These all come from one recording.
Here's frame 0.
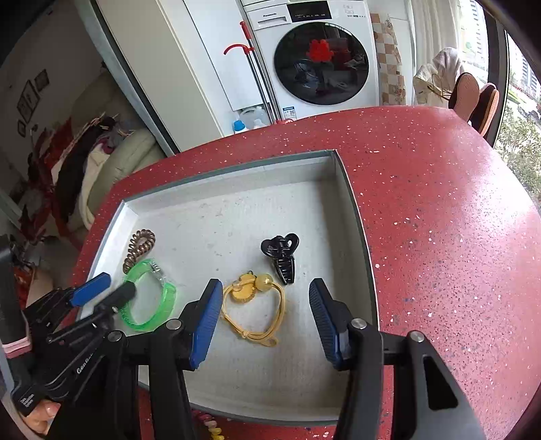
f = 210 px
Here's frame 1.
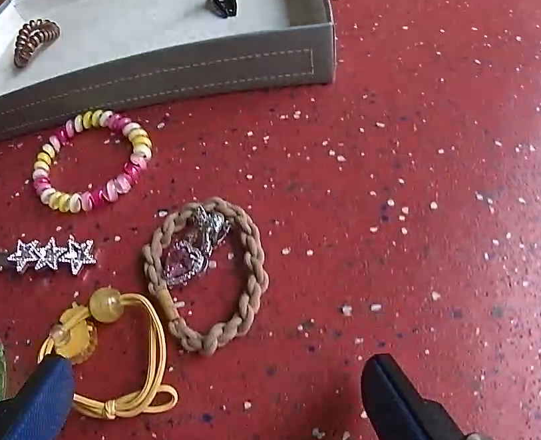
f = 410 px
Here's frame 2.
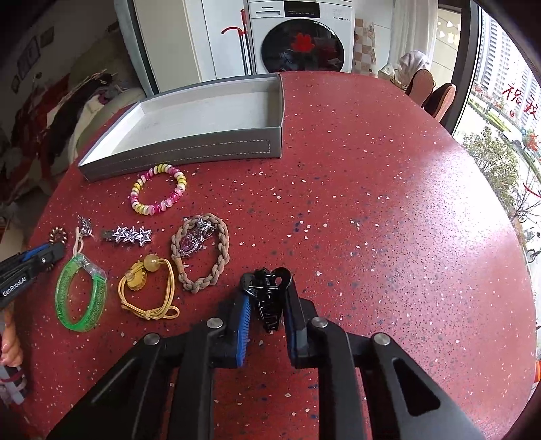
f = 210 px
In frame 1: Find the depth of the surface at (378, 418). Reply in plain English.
Relative to the camera, the surface at (378, 418) sits at a depth of 3.9 inches.
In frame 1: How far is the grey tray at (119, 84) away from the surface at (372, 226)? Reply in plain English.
The Euclidean distance from the grey tray at (119, 84) to the surface at (372, 226) measures 5.7 inches.
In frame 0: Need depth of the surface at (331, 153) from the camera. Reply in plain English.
Judging by eye, the surface at (331, 153) is 7.3 inches from the camera.
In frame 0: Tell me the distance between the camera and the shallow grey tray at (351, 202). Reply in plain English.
The picture puts the shallow grey tray at (351, 202) at a depth of 5.7 inches.
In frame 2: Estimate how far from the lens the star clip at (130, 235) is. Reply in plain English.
Relative to the camera, the star clip at (130, 235) sits at a depth of 6.2 inches.
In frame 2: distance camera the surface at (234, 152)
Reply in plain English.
The surface at (234, 152) is at a depth of 7.7 inches.
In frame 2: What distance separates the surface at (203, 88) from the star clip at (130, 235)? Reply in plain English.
Straight-line distance, the surface at (203, 88) to the star clip at (130, 235): 11.9 inches.
